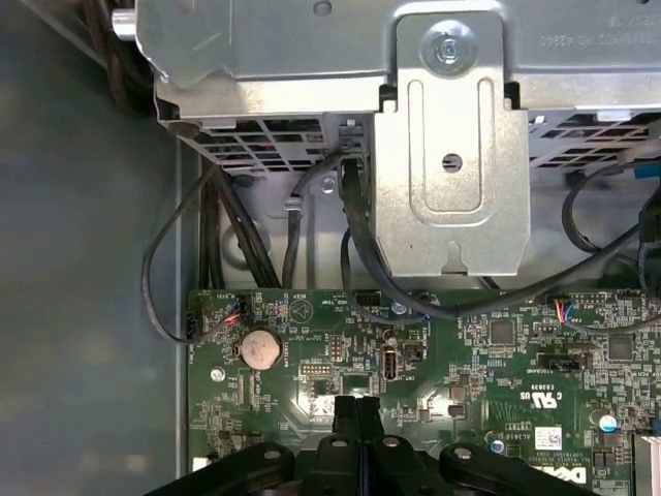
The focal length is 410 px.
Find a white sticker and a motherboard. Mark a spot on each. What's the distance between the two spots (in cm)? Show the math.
White sticker: pixel (547, 436), depth ≈ 20.3 cm
Motherboard: pixel (556, 398), depth ≈ 20.4 cm
Offset in the image plane ≈ 2.0 cm
Depth offset = 20.4 − 20.3 = 0.1 cm
Total distance = √(offset in the image plane² + depth offset²) = √(2.0² + 0.1²) = 2.0 cm
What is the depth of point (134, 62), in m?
0.134
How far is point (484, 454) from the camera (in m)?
0.106
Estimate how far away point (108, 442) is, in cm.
15.1
